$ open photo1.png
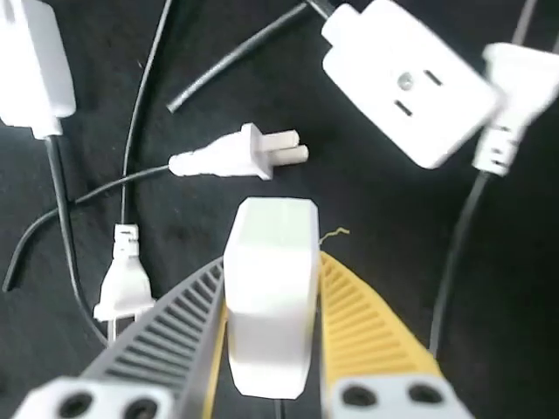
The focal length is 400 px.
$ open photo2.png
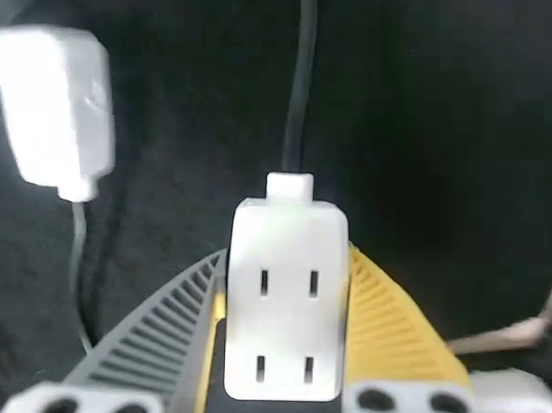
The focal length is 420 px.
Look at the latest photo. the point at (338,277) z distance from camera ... 114 mm
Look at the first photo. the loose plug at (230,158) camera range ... 145 mm
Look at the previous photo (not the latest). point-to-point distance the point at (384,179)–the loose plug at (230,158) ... 58 mm
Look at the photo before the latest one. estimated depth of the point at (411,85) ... 125 mm
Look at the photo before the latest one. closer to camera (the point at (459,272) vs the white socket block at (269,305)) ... the white socket block at (269,305)
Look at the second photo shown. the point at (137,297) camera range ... 175 mm
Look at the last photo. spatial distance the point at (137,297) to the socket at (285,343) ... 84 mm
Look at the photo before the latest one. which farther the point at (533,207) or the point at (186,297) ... the point at (533,207)
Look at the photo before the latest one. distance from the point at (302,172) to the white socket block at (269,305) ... 65 mm
